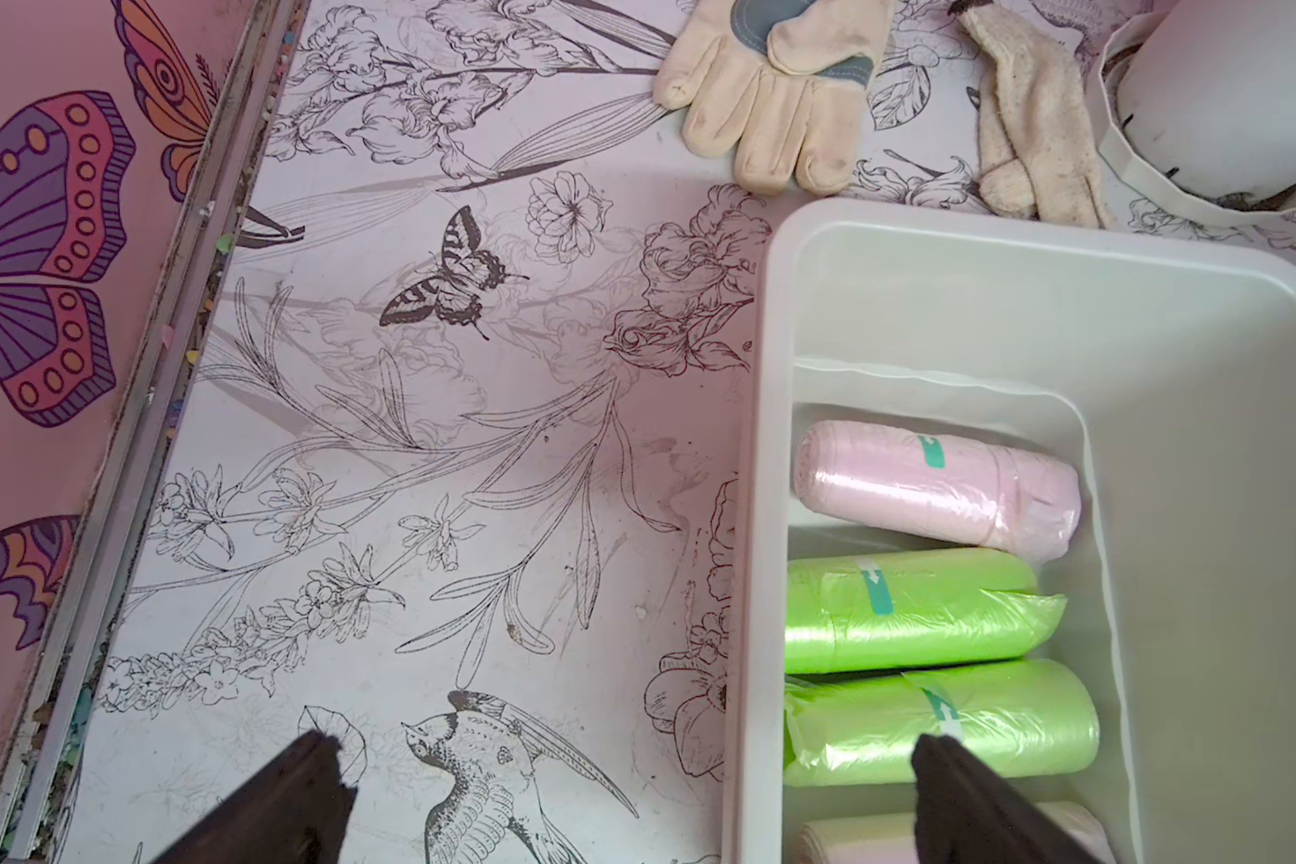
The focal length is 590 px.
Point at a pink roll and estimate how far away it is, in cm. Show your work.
Position in the image: (944, 486)
Edges: (927, 535), (949, 436)
Apparent size = √((949 - 927)² + (535 - 436)²) = 101 px
Physical size ≈ 5.0 cm
Depth = focal length × physical size / apparent size = 590 × 5.0 / 101 = 29.2 cm
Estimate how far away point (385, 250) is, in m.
0.368
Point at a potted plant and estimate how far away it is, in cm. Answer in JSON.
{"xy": [1272, 68], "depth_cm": 31.3}
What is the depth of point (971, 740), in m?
0.261
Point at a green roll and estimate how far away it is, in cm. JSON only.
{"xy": [955, 604], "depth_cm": 28.0}
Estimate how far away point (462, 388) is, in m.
0.346
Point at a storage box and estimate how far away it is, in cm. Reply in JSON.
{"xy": [1272, 787], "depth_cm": 21.1}
